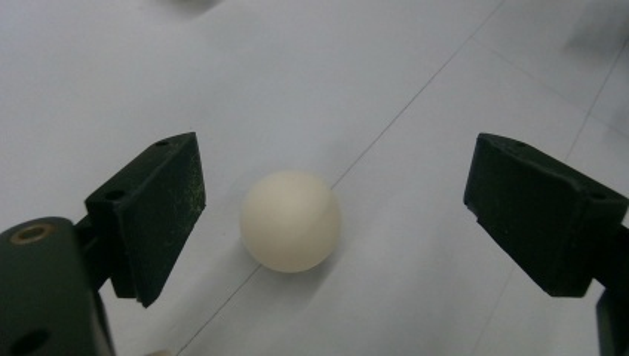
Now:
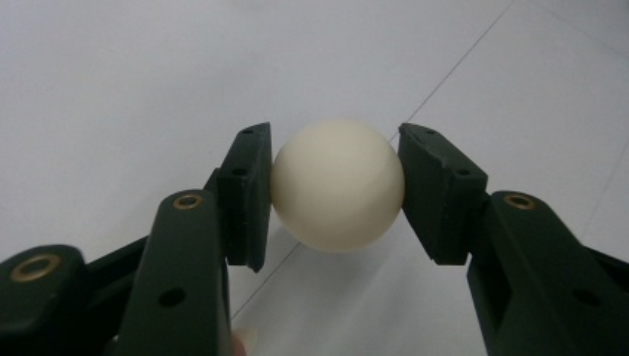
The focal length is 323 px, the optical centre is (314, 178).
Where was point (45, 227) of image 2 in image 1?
hidden
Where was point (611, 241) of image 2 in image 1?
hidden
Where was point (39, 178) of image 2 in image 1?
[15, 201]
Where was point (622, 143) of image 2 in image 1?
hidden
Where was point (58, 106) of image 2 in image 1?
[38, 132]
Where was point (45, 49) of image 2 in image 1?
[28, 79]
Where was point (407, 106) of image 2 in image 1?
[366, 137]
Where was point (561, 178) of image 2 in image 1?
hidden
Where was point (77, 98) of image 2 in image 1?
[57, 126]
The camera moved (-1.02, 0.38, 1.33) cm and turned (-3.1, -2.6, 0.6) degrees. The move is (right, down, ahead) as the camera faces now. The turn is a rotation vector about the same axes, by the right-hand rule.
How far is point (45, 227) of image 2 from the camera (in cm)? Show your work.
In image 1: hidden, so can't triangulate
Depth by eye ≈ 12.0 cm
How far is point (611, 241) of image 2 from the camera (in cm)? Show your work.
In image 1: hidden, so can't triangulate
Depth by eye ≈ 14.2 cm
